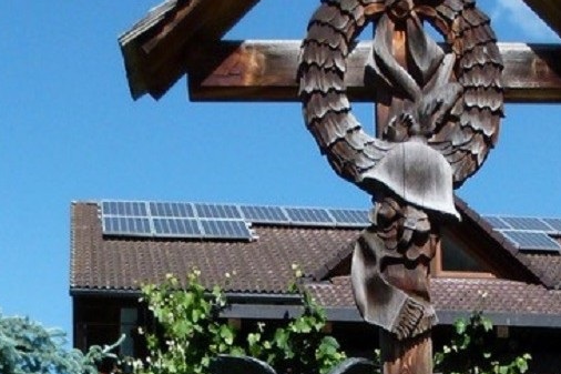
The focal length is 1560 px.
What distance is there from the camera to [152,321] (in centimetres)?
1197

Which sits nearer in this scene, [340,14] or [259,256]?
[340,14]

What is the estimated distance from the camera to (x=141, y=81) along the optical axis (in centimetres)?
618

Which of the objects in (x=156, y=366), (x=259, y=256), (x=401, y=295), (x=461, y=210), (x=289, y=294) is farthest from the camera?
(x=259, y=256)

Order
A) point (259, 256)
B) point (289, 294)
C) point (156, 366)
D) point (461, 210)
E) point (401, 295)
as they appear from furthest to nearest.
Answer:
point (259, 256) → point (461, 210) → point (289, 294) → point (156, 366) → point (401, 295)

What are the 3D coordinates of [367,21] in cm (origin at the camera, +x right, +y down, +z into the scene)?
(33, -64, 597)

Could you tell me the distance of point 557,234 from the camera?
22.1 m

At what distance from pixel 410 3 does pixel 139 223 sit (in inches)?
572

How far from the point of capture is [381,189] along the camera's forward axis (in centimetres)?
571

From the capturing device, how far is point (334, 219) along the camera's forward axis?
22.5 metres

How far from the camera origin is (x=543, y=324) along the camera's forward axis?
42.5 ft

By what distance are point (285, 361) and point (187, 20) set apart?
517cm

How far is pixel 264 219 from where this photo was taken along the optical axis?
21806 millimetres

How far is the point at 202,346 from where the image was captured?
35.1 feet

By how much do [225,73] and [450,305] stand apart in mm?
11040

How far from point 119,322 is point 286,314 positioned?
21.6ft

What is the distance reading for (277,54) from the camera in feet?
20.5

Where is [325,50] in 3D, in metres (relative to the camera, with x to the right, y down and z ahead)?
(0.17, -0.52, 5.90)

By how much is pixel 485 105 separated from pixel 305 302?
517cm

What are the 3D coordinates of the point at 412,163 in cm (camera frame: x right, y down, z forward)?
(48, -8, 569)

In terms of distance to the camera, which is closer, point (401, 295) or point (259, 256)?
point (401, 295)

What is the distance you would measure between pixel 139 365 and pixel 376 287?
17.0 ft

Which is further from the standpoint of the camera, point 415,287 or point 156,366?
point 156,366
